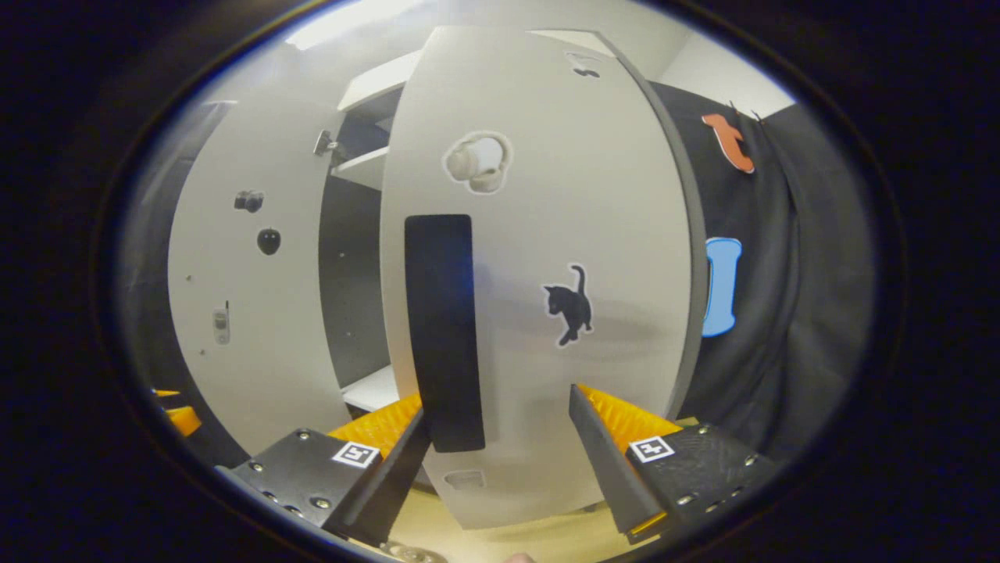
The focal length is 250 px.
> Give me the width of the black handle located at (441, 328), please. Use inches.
1.2
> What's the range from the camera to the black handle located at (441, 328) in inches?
4.3
